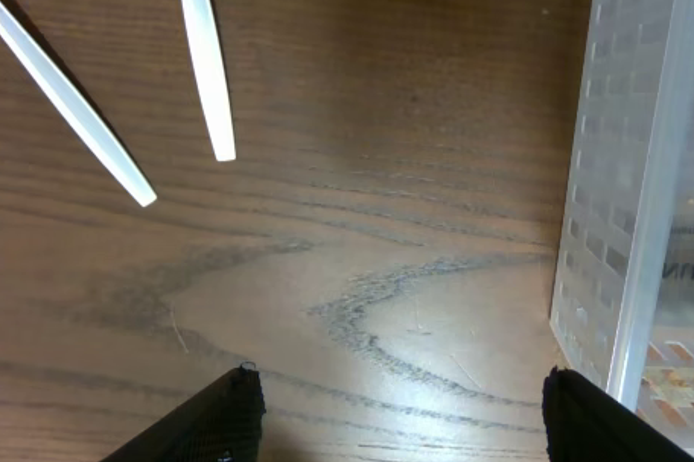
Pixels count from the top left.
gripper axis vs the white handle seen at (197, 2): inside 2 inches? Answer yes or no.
no

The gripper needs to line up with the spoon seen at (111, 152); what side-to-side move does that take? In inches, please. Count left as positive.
+4.6

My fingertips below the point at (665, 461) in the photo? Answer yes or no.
no

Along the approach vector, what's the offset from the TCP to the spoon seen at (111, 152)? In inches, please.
4.8

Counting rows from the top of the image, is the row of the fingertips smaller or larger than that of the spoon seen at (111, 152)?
larger

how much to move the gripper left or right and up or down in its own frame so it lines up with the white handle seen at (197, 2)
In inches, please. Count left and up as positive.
(+3.0, +2.6)

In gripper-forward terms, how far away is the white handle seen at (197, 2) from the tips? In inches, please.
5.3

